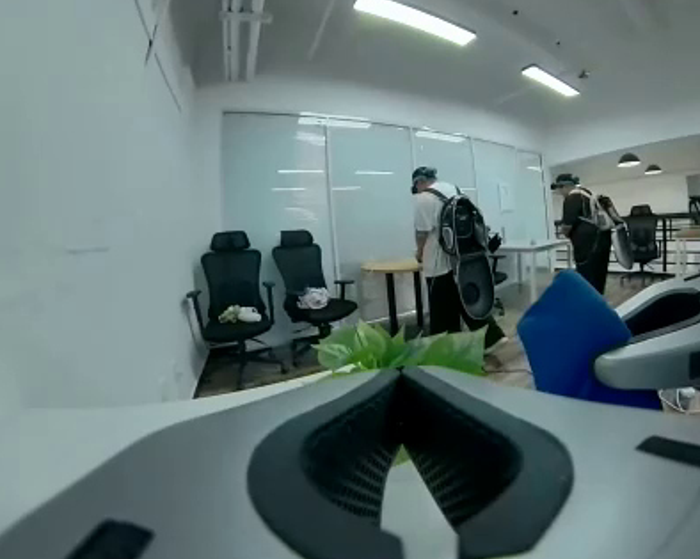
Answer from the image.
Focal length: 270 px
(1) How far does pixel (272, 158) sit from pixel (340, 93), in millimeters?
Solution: Straight line: 1137 mm.
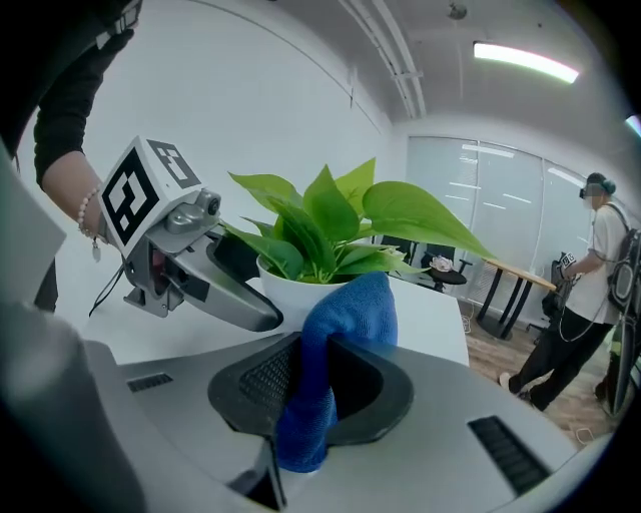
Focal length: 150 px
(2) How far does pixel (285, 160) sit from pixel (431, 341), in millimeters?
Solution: Straight line: 1048 mm.
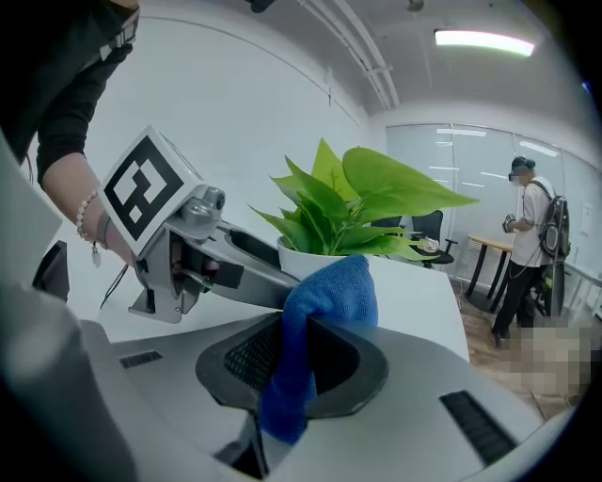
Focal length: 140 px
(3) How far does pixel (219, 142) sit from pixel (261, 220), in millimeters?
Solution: Straight line: 520 mm.
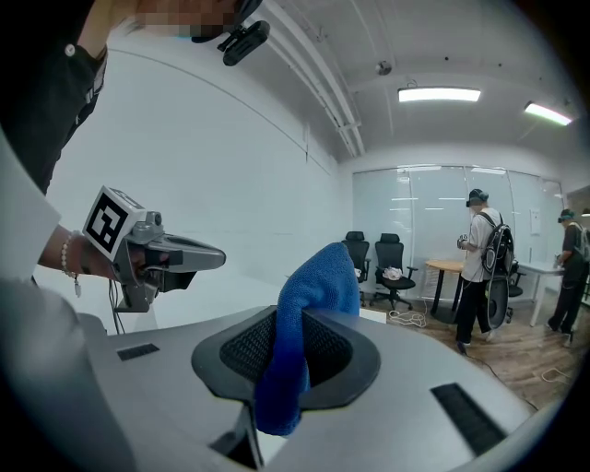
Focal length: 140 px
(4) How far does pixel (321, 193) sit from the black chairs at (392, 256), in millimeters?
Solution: Straight line: 1562 mm.
